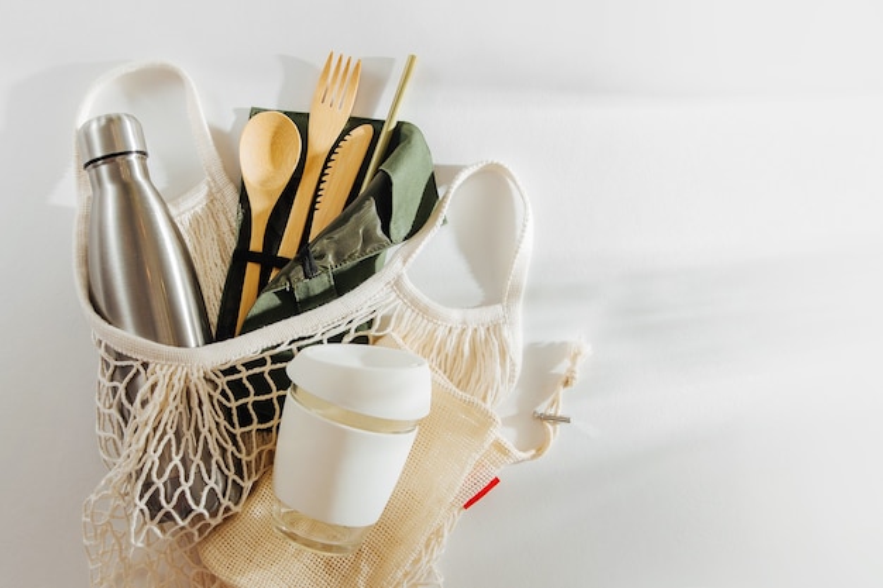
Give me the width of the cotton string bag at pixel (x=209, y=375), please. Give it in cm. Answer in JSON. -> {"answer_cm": 33.6}
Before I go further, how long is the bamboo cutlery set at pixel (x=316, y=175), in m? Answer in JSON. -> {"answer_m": 0.215}
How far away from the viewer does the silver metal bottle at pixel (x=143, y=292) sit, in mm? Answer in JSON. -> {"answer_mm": 661}
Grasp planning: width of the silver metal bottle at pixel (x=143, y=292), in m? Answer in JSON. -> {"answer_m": 0.064}
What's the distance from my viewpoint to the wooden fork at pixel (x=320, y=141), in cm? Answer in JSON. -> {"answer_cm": 73.0}
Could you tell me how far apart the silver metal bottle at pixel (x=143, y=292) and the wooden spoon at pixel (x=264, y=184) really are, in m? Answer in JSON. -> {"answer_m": 0.114}
